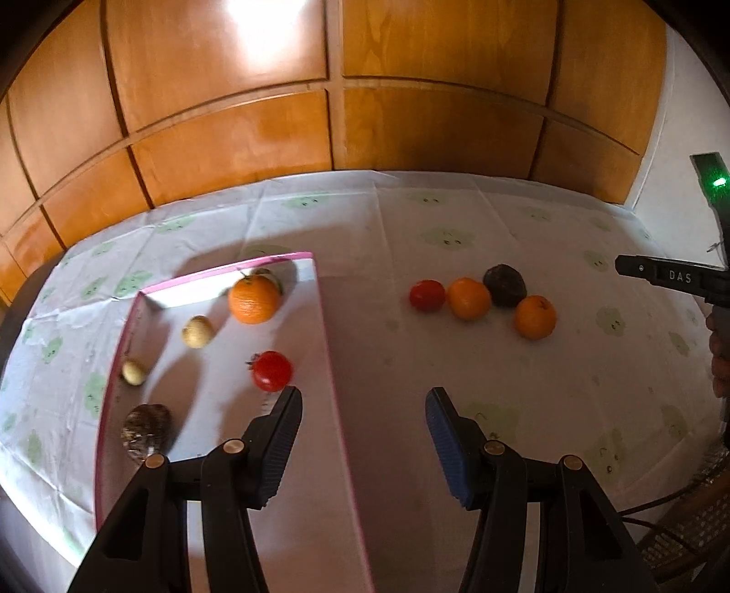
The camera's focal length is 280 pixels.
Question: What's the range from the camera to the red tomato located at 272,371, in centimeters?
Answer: 17.3 cm.

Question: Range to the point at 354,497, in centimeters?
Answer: 14.3 cm.

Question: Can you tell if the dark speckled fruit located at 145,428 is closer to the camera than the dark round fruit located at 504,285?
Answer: Yes.

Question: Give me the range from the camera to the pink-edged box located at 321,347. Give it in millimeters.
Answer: 208 mm.

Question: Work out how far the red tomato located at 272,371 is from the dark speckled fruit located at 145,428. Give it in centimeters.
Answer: 10.3 cm.

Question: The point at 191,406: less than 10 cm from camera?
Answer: No.

